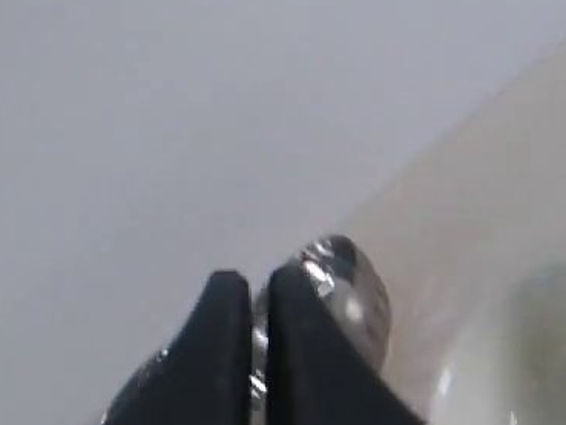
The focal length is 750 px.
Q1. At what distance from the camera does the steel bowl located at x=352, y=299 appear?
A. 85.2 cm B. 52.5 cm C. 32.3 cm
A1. B

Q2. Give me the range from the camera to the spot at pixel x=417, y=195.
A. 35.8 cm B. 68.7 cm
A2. B

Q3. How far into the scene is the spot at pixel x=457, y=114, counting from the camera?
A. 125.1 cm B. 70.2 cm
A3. B

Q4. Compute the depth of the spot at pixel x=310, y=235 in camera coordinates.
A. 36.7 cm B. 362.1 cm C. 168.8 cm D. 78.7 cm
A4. D

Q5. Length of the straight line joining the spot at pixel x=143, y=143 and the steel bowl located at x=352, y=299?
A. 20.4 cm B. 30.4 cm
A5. B

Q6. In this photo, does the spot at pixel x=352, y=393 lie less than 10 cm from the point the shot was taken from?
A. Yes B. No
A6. A

